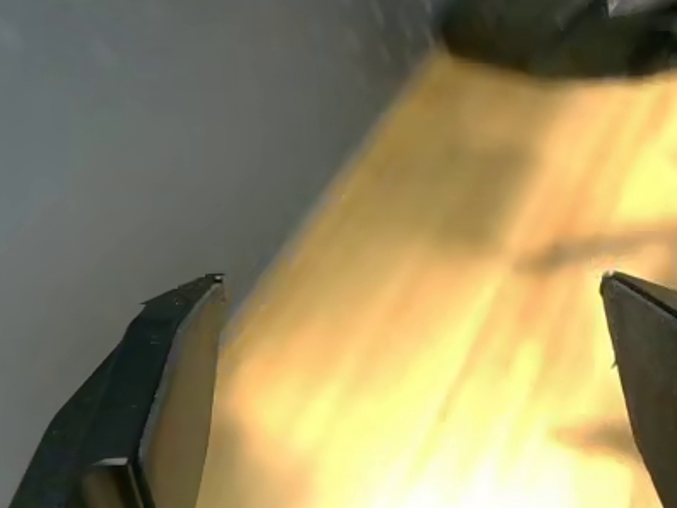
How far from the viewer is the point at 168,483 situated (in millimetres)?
91

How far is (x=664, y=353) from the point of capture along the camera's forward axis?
101 mm

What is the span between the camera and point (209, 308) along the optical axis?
0.118 meters

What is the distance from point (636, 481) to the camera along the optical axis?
9.62 inches

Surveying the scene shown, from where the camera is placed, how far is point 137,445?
81mm

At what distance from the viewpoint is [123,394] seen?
0.090 m

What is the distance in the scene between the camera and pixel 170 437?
0.092 m

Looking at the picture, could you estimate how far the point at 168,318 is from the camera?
0.345 ft
